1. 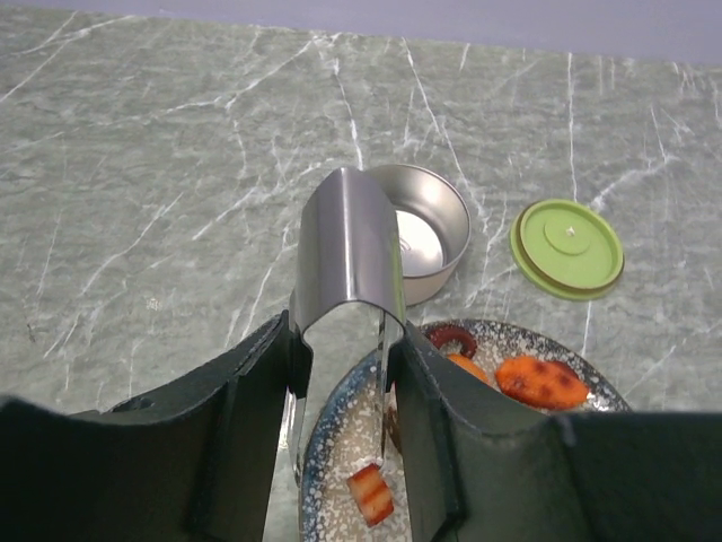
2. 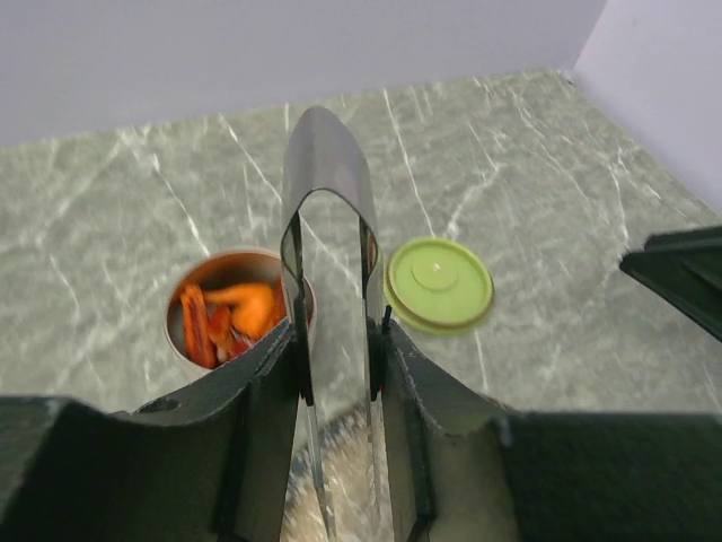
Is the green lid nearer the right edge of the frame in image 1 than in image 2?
Yes.
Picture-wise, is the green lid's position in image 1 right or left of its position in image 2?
Right.
